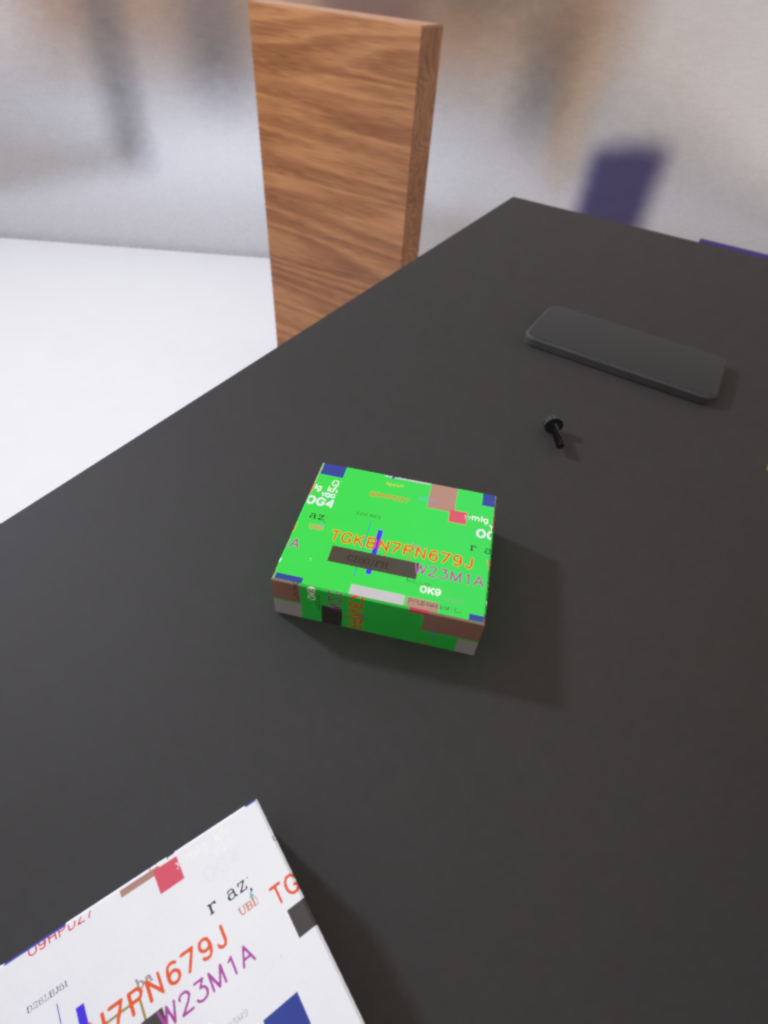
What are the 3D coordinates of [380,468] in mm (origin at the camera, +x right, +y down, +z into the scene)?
(-2, -25, 310)

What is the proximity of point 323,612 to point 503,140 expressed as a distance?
8.138ft

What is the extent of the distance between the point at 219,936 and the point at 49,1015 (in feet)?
0.129

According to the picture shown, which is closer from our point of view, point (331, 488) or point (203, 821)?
point (203, 821)

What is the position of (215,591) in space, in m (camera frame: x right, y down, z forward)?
(-0.077, 0.036, 0.245)

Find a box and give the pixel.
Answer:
(390, 558)

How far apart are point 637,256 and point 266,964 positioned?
25.75 inches

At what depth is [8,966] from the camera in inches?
5.17

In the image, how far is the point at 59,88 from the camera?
203.5 centimetres

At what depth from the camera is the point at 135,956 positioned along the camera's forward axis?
134mm

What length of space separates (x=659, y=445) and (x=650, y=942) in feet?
0.875

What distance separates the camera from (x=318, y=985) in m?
0.133

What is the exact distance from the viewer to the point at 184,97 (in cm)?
204.7

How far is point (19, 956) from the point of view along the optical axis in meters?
0.133

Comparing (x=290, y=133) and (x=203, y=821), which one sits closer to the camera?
(x=203, y=821)

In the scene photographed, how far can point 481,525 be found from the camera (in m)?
0.249

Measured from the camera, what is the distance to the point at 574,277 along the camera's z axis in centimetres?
52.0

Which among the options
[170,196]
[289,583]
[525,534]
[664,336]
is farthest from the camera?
[170,196]
